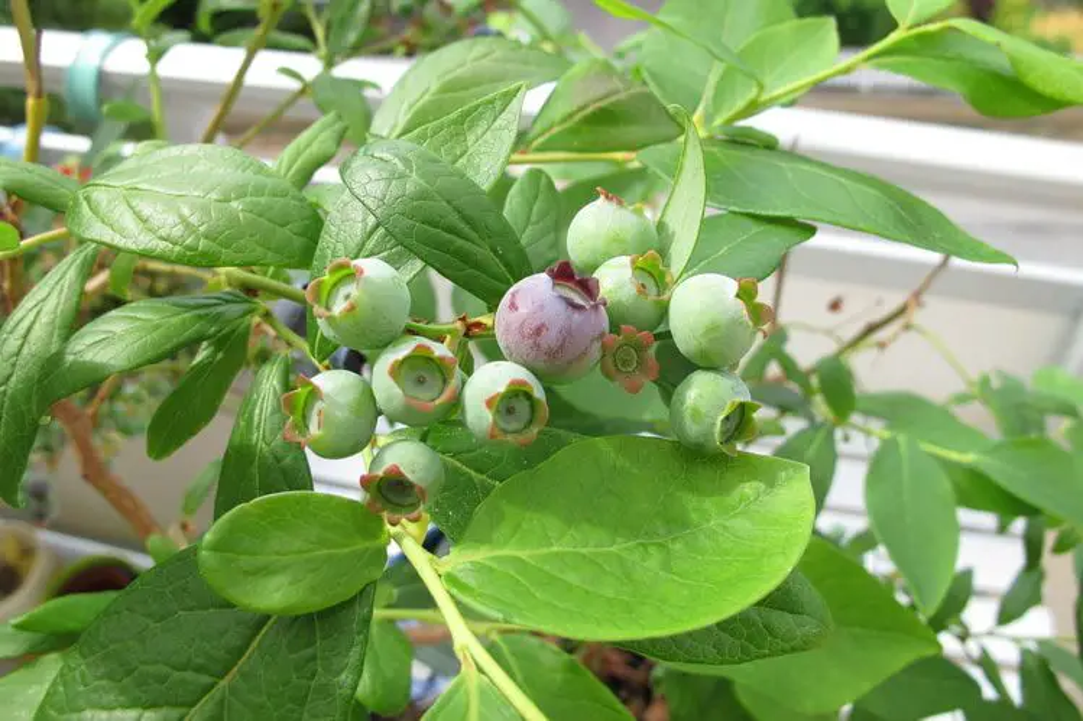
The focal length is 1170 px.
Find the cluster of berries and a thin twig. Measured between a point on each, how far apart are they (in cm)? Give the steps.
Cluster of berries: at (531, 347), depth ≈ 11.9 cm
Thin twig: at (101, 470), depth ≈ 22.2 cm
Offset across the image ≈ 8.5 cm
Depth offset = 22.2 − 11.9 = 10.3 cm
Distance = √(offset across the image² + depth offset²) = √(8.5² + 10.3²) = 13.4 cm
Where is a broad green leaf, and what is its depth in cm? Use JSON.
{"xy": [824, 198], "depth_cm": 15.6}
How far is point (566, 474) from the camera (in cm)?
12.7
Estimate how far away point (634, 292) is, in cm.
12.4
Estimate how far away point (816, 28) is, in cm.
18.3
